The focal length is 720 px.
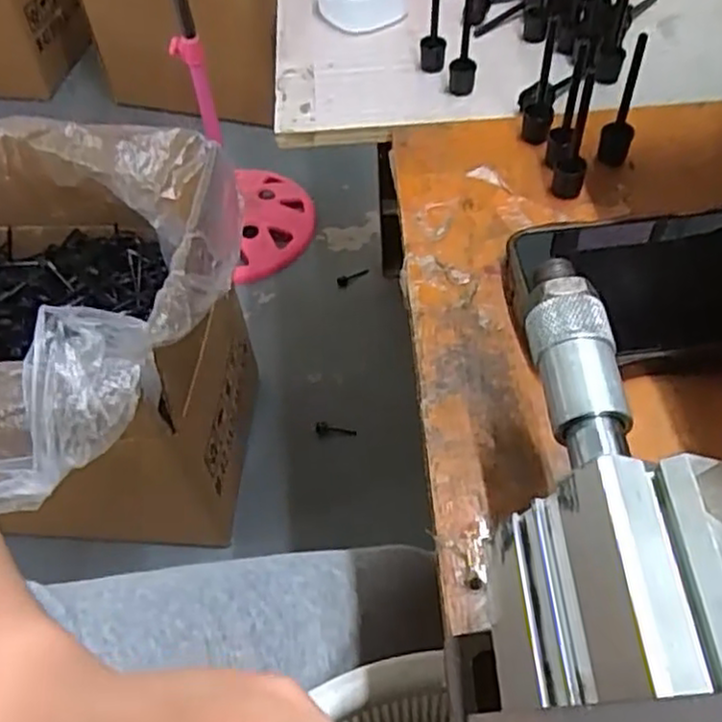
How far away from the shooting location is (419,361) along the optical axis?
0.986 ft

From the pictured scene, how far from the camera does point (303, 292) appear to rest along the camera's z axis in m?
1.283

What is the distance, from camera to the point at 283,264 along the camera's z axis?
1.315 m

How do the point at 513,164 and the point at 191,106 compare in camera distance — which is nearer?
the point at 513,164

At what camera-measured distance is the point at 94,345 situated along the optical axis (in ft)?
2.020

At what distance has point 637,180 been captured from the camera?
0.356 m

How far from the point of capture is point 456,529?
0.827 feet

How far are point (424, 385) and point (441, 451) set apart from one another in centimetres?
3.1

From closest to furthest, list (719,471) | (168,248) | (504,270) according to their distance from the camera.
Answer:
(719,471) < (504,270) < (168,248)

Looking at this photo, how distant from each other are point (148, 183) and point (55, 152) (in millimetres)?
129

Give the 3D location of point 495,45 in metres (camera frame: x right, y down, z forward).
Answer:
(0.083, -0.196, 0.451)

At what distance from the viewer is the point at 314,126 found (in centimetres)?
40.1

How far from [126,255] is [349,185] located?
60.5 centimetres

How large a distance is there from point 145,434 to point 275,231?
2.129 feet

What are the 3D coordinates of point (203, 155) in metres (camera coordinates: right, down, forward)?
(-0.183, -0.237, 0.828)

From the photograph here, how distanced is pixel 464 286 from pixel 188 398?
52.1 centimetres

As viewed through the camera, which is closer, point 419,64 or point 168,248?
point 419,64

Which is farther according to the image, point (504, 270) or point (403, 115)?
point (403, 115)

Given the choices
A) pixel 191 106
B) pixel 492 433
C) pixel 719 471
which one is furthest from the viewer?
pixel 191 106

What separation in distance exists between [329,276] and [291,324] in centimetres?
12.6

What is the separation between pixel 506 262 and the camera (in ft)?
1.061

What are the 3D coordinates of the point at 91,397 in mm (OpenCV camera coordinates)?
(-230, 30, 608)

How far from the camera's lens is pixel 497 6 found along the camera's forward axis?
466 mm
